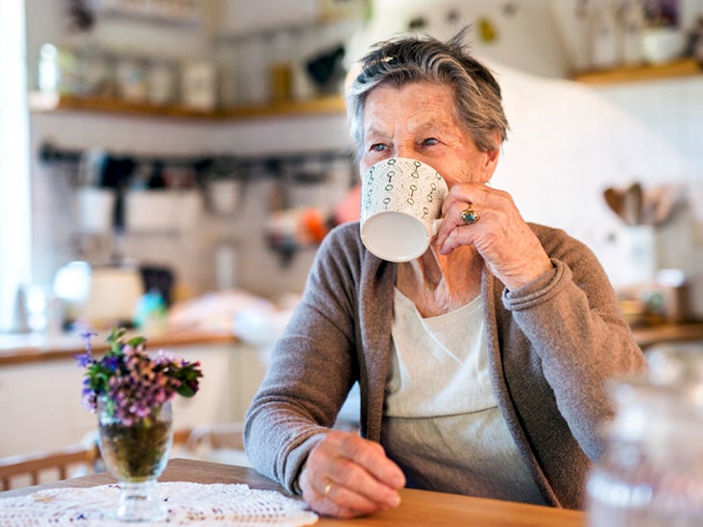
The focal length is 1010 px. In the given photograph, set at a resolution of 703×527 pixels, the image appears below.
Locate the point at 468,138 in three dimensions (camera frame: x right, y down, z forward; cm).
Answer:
(17, -19, 152)

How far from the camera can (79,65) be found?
4.05m

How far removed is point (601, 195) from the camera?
3689 millimetres

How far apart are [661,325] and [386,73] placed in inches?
84.1

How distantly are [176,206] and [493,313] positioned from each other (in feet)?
9.76

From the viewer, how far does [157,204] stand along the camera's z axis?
4.16 metres

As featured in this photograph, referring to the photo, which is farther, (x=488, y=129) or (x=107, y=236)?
(x=107, y=236)

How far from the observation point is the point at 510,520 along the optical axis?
1065 mm

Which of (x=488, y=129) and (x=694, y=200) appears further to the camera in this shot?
(x=694, y=200)

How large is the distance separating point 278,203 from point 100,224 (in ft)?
2.67

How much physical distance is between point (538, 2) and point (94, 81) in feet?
5.94

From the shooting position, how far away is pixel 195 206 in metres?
4.37

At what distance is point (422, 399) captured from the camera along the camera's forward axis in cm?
150

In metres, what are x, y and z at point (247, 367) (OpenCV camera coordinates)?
(-0.37, 0.37, 3.59)

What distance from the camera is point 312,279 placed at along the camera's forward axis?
1626mm

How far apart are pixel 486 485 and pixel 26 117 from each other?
9.91 ft

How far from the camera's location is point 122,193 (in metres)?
4.10

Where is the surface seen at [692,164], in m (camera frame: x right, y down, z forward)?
(1.19, -0.34, 3.53)

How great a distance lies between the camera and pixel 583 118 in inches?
147

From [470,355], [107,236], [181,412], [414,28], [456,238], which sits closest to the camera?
[456,238]

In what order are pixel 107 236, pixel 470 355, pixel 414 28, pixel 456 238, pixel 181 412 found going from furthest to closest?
pixel 107 236
pixel 181 412
pixel 414 28
pixel 470 355
pixel 456 238

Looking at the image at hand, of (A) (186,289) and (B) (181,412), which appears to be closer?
(B) (181,412)

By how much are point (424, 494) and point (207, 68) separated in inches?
137
